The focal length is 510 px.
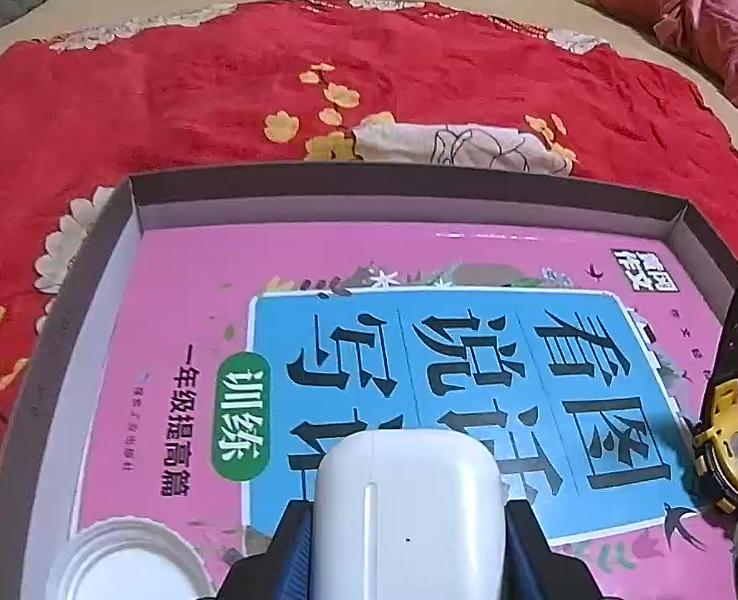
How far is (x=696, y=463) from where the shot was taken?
0.528 feet

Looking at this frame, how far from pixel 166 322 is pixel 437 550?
0.14 m

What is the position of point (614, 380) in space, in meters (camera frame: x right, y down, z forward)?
(0.099, 0.030, 0.188)

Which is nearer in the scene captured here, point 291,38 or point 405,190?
point 405,190

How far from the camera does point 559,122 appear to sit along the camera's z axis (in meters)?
0.35

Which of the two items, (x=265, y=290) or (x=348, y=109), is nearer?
(x=265, y=290)

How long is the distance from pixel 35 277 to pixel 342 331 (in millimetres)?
151

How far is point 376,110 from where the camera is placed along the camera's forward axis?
0.32 m

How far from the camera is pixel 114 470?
147mm

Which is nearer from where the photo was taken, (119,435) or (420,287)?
(119,435)

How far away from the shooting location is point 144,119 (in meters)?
0.31

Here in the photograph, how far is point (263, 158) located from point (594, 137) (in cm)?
25.3

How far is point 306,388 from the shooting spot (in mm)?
176

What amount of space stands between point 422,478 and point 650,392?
0.435ft

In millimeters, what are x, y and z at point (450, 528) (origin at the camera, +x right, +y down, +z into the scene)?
(16, 46, 95)

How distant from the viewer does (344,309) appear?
0.670 ft

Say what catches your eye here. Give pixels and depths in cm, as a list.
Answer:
- pink book (185, 317): 19.6 cm
- white plastic lid (126, 578): 11.7 cm
- shallow grey box tray (131, 216): 22.4 cm
- white earbud case (408, 553): 9.2 cm

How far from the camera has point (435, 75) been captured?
380mm
